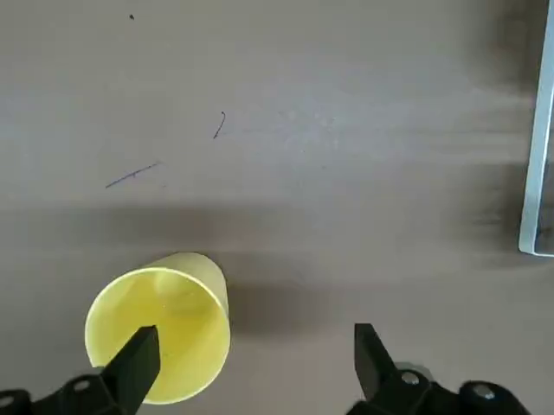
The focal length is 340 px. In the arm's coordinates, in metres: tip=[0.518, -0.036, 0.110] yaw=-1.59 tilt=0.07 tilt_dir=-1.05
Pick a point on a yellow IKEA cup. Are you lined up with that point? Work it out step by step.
Yellow IKEA cup: pixel (177, 293)
Spot straight below the gripper: (259, 268)
Gap right in the image ≈ -0.064 m
Gap up in the image ≈ -0.017 m
Image right, in the arm's axes = (cos(yaw), sin(yaw)) = (cos(-1.59), sin(-1.59)) = (-0.019, -1.000)
Image up, in the arm's axes = (-sin(yaw), cos(yaw)) = (1.000, -0.019)
Move = gap right × image right + gap up × image up = -0.064 × (-0.019, -1.000) + (-0.017) × (1.000, -0.019) = (-0.016, 0.064) m
Target = tip + move = (0.518, -0.036) + (-0.016, 0.064) = (0.502, 0.028) m
Distance to move = √((-0.016)² + 0.064²) = 0.066 m
Lined up (within 0.02 m)? 0.066 ≥ 0.02, so no
